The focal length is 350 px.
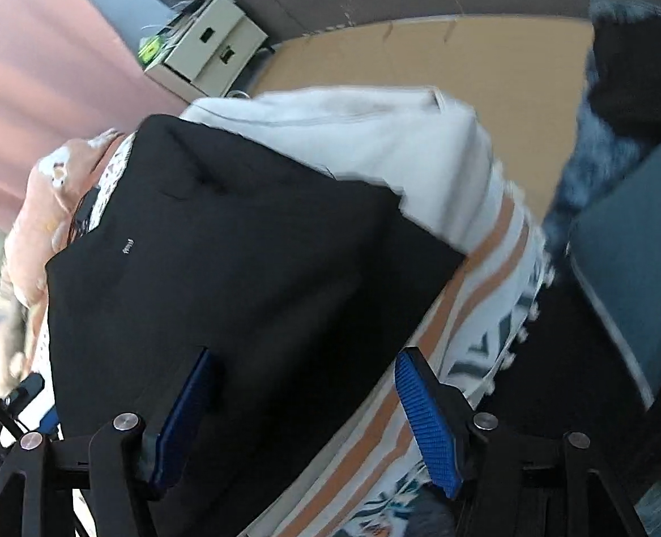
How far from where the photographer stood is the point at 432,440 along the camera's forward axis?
0.290 ft

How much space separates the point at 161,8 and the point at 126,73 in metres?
0.419

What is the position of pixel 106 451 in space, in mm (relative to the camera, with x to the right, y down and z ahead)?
(-51, 43, 64)

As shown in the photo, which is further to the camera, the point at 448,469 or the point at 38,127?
the point at 38,127

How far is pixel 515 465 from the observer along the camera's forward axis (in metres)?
0.066

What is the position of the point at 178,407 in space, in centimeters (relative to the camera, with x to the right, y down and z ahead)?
(-4.0, 3.7, 8.6)

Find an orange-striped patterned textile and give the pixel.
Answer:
(473, 311)

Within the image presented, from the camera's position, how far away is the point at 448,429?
8.2 cm

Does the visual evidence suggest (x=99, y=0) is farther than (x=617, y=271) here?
Yes

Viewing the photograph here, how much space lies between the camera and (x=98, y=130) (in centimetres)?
135.6

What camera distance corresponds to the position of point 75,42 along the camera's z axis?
3.599ft

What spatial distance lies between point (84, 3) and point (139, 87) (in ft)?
1.847

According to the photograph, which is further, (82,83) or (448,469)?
(82,83)

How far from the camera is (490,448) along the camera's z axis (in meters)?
0.072

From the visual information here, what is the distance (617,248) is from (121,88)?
1865 millimetres

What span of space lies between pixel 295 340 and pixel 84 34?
184.9 centimetres

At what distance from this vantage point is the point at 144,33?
127.8 centimetres

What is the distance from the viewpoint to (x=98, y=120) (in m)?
1.336
